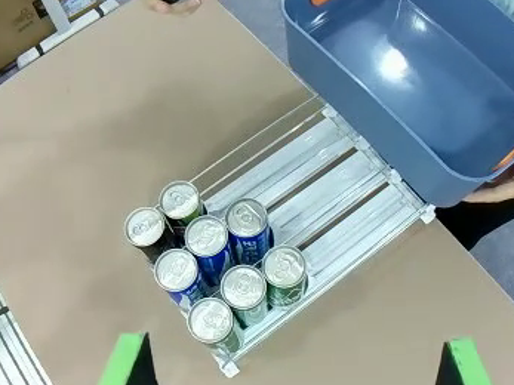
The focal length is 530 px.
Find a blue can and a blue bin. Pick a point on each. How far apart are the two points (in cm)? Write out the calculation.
Blue can: pixel (206, 233), depth ≈ 62.2 cm
Blue bin: pixel (411, 54), depth ≈ 61.5 cm
Offset across the image ≈ 32.6 cm
Depth offset = 62.2 - 61.5 = 0.7 cm
Distance = √(offset across the image² + depth offset²) = √(32.6² + 0.7²) = 32.6 cm
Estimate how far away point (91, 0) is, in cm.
201.5
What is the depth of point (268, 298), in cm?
66.0
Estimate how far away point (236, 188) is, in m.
0.795
